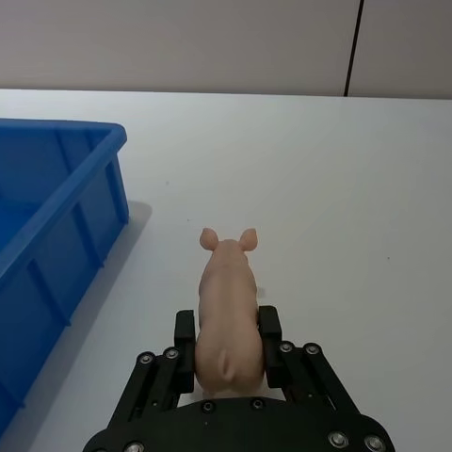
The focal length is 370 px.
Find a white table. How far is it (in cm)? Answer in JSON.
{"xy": [387, 187], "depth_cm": 30.8}
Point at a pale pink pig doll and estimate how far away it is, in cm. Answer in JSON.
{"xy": [227, 299], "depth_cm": 16.2}
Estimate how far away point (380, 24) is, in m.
0.416
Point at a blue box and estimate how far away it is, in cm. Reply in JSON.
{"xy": [21, 127], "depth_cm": 26.5}
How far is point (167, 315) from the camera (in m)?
0.214
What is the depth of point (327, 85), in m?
0.468
